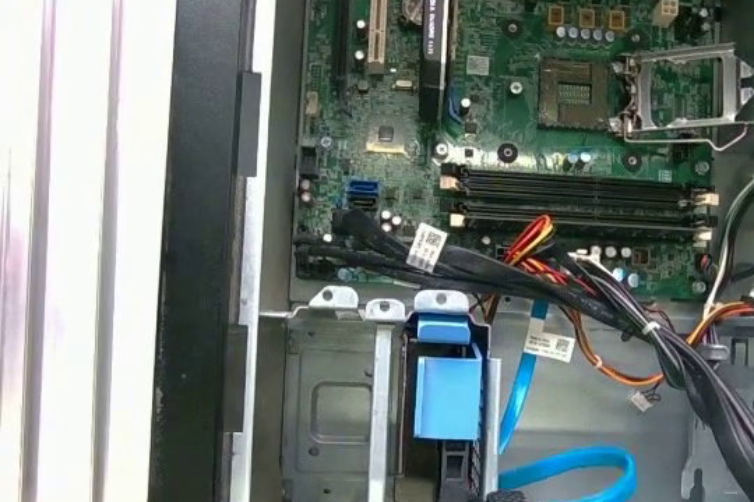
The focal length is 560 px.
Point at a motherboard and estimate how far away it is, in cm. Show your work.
Location: (467, 92)
Opposite edges: (300, 128), (698, 131)
Apparent size = sqrt((698 - 300)^2 + (131 - 128)^2) = 398 px
Actual size: about 23.0 cm
Distance = focal length * actual size / apparent size = 560 * 23.0 / 398 = 32.4 cm
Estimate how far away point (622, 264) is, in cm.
32.3
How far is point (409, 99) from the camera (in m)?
0.321
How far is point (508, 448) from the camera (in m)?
0.336
